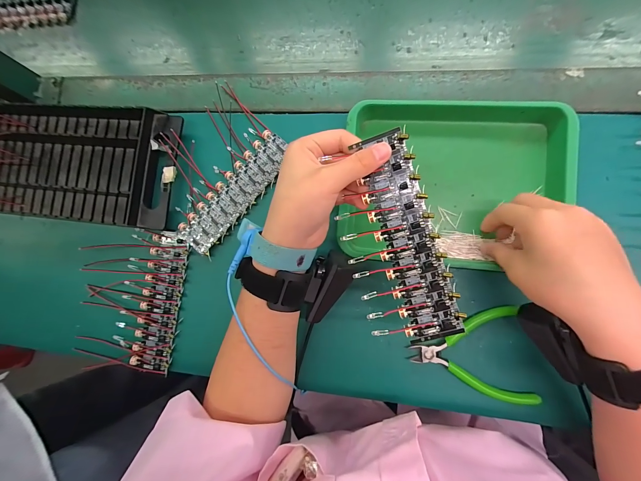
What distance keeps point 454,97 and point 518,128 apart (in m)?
0.07

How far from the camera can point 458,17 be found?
0.33 m

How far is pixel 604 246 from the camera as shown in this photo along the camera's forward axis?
194 millimetres

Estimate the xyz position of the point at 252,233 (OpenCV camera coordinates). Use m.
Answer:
(-0.055, -0.006, 0.230)

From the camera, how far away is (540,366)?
27.5cm

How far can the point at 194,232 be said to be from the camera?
1.058ft

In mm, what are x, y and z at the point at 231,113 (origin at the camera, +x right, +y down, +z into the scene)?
(-105, -150, 336)

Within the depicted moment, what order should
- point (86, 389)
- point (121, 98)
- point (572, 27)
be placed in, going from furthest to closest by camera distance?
point (86, 389), point (121, 98), point (572, 27)

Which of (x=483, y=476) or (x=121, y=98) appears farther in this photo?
(x=121, y=98)

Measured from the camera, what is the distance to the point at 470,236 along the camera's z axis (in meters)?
0.29

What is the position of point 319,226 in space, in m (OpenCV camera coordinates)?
(-0.001, -0.011, 0.221)

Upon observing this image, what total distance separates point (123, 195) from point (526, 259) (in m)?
0.43

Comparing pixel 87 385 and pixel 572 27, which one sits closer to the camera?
pixel 572 27

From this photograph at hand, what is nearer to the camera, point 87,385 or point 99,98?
point 99,98

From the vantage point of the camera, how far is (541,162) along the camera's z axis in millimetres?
287

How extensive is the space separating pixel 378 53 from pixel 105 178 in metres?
0.36

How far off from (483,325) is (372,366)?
0.391 feet

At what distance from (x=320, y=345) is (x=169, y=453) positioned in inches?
5.83

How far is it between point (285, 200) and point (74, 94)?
37.6cm

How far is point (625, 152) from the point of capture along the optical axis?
10.85 inches

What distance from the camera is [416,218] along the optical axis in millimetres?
219

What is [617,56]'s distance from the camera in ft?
0.97

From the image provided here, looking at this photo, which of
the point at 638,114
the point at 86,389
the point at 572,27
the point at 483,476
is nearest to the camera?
the point at 483,476
